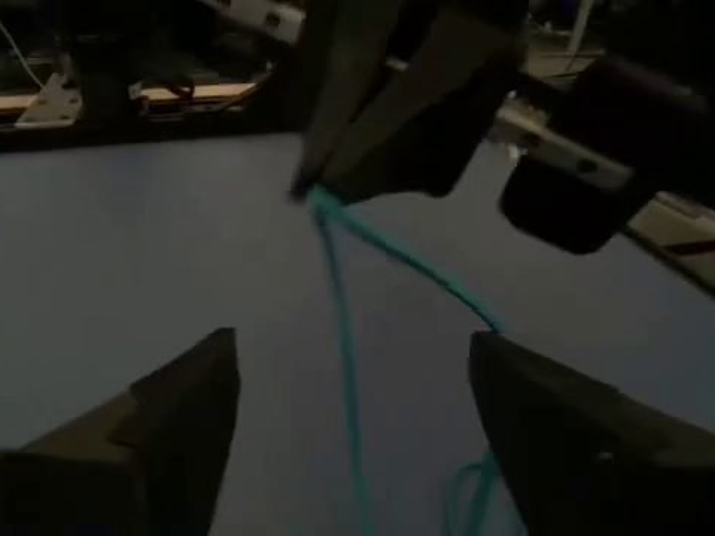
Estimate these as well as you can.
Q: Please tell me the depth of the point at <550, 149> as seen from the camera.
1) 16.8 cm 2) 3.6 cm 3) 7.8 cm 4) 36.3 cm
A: 1
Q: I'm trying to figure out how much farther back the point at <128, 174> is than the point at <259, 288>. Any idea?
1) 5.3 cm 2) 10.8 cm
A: 2
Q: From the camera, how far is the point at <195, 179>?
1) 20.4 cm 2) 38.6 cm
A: 2
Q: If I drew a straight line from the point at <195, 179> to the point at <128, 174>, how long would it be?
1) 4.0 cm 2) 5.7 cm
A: 2
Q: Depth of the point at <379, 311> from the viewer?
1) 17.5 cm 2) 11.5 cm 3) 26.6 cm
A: 3
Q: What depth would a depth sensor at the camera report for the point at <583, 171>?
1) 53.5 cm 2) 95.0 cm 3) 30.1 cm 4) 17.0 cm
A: 4
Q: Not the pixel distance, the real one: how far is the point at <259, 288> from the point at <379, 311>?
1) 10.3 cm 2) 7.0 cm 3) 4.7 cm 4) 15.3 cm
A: 2
